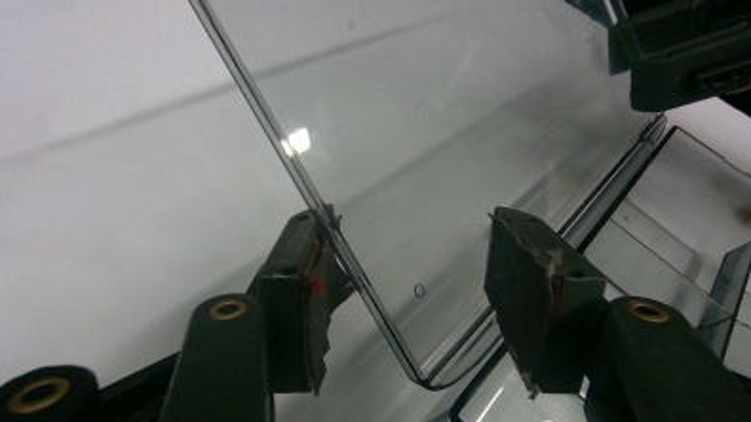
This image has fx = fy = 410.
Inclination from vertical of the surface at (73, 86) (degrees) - 90°
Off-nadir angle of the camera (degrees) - 40°
